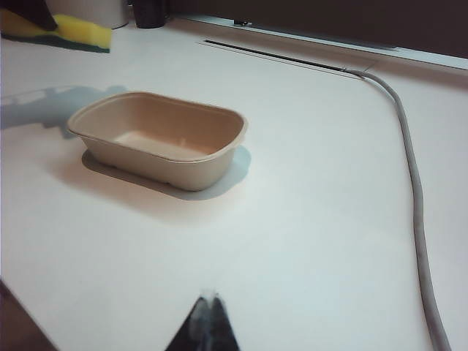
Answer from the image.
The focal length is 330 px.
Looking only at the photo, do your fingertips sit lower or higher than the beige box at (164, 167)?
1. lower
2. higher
1. lower
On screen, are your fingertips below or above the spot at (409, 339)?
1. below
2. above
2. above
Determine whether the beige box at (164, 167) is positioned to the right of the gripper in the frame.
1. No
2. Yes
1. No
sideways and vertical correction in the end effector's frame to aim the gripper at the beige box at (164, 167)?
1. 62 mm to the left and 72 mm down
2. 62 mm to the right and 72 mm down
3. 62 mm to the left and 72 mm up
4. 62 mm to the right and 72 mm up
1. 62 mm to the left and 72 mm down
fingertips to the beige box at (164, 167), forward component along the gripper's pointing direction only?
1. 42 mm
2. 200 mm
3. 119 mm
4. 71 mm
2. 200 mm
